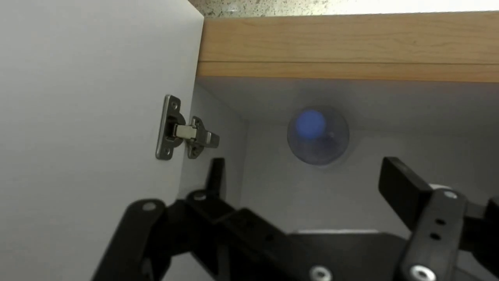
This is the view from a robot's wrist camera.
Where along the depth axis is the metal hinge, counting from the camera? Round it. 11 inches.
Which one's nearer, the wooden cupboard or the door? The door.
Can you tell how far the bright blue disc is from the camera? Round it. 12 inches.
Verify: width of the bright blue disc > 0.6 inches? Yes.
